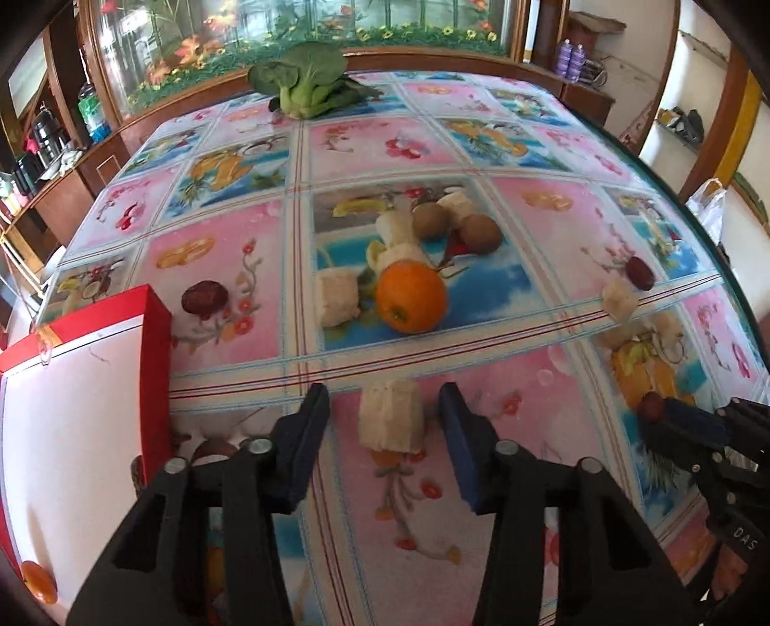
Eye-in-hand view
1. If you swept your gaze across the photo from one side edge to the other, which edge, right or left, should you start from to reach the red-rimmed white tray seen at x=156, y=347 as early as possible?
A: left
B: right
A
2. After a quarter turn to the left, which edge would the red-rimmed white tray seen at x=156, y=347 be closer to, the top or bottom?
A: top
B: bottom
B
